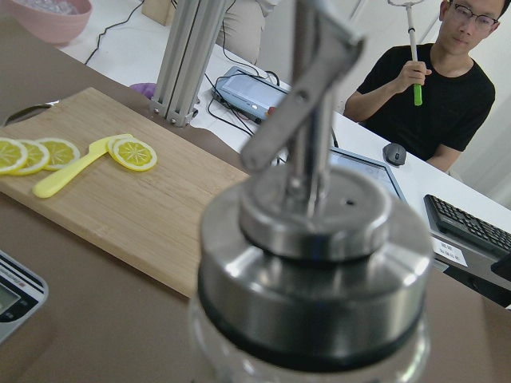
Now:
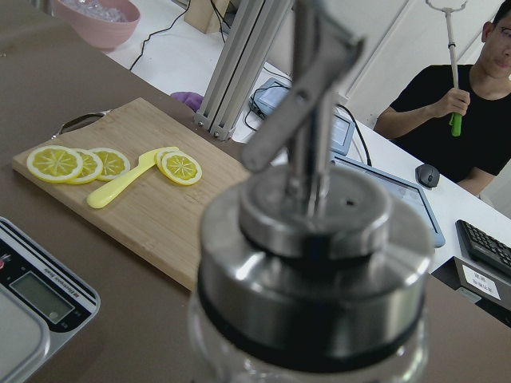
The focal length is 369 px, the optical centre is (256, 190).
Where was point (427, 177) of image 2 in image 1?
[394, 155]
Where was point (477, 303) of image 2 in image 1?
[445, 272]
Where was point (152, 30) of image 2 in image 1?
[108, 24]
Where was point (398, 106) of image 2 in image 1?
[363, 89]
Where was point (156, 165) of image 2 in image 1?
[107, 153]
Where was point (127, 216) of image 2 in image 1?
[77, 204]
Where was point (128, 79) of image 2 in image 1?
[78, 70]
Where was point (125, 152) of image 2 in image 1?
[74, 141]
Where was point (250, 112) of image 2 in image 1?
[213, 100]
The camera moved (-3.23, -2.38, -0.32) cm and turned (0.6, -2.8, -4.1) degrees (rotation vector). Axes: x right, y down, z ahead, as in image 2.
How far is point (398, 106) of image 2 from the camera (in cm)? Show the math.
Same point in image 1: (363, 89)
Lens distortion: small
With the camera's turn undone = (363, 89) rotated by (-0.6, 2.8, 4.1) degrees = (389, 100)
Shift in x = 389 - 398 = -9 px, too small to triangulate
Depth by eye ≈ 148.1 cm
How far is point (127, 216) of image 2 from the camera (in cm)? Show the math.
Same point in image 1: (77, 204)
Lens distortion: small
With the camera's turn undone = (77, 204) rotated by (-0.6, 2.8, 4.1) degrees = (98, 196)
Shift in x = 98 - 127 = -29 px
Pixels from centre = 98 - 256 = -158 px
Depth = (focal length * move right - pixels from centre * move ahead) / shift = (369 * (-3.23) - (-158) * (-0.32)) / (-29) = (-1191.87 - 50.56) / (-29) = -1242.43 / (-29) = 42.8 cm
